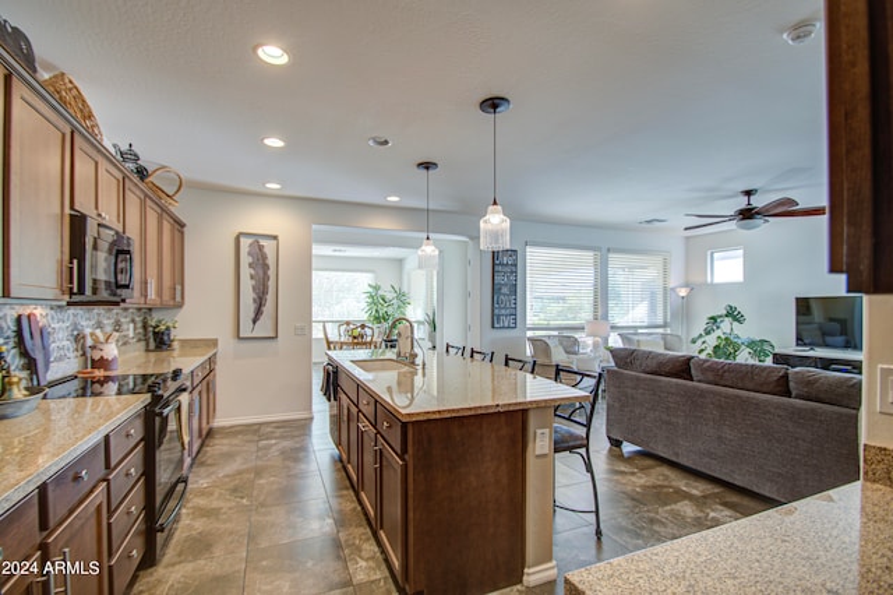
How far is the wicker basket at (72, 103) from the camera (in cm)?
205.5
